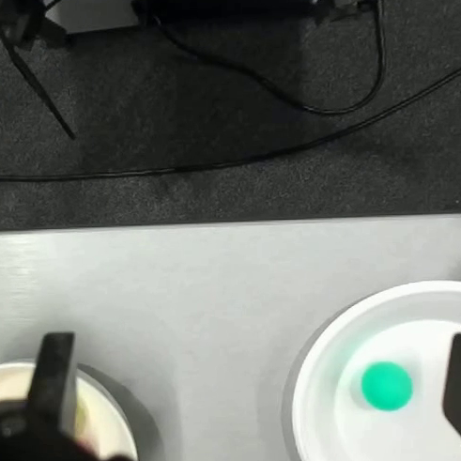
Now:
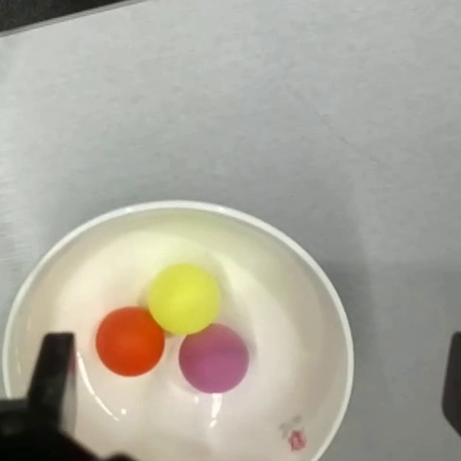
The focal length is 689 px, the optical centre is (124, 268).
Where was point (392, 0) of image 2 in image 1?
[208, 262]
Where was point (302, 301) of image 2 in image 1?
[125, 436]
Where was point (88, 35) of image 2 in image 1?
[26, 245]
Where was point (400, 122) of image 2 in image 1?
[208, 333]
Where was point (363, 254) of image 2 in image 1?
[179, 411]
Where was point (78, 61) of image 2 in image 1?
[18, 259]
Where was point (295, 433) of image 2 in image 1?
out of view
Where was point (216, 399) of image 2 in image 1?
out of view
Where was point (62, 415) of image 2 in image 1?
on the gripper
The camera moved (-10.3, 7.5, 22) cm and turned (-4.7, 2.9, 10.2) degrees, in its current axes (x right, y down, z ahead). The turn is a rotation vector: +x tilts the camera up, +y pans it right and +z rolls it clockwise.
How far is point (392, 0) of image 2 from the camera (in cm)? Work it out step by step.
Same point in image 1: (208, 262)
Lens distortion: small
Corrected for the turn = (208, 262) rotated by (4.7, -2.9, -10.2) degrees = (166, 194)
Parallax in x = 166 - 392 = -226 px
Pixels from centre = 166 - 124 = 42 px
Depth = (focal length · move right - pixels from centre · move ahead) / parallax = (689 · (-10.3) - 42 · 22) / (-226) = (-7096.7 - 924) / (-226) = -8020.7 / (-226) = 35.5 cm
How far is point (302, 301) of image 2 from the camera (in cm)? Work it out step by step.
Same point in image 1: (125, 436)
Lens distortion: small
Corrected for the turn = (125, 436) rotated by (4.7, -2.9, -10.2) degrees = (115, 378)
Parallax in x = 115 - 302 = -187 px
Pixels from centre = 115 - 124 = -9 px
Depth = (focal length · move right - pixels from centre · move ahead) / parallax = (689 · (-10.3) - (-9) · 22) / (-187) = (-7096.7 - (-198)) / (-187) = -6898.7 / (-187) = 36.9 cm
